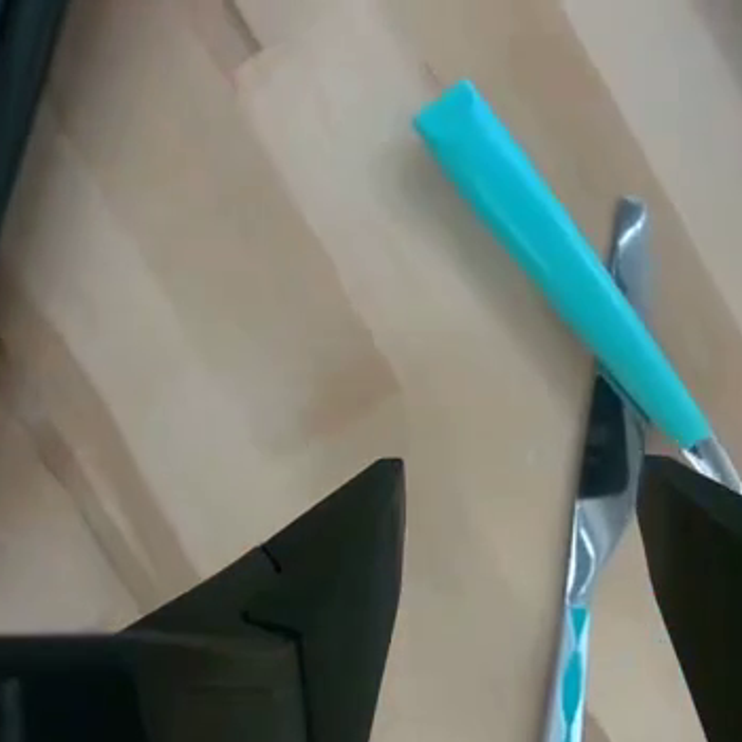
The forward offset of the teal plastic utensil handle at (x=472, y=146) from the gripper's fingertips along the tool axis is 0.087 m.
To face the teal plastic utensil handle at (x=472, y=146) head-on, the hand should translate 0.011 m to the left and 0.049 m up.
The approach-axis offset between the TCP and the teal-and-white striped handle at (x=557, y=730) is 0.054 m.
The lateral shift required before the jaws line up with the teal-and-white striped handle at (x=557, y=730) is 0.014 m to the right.
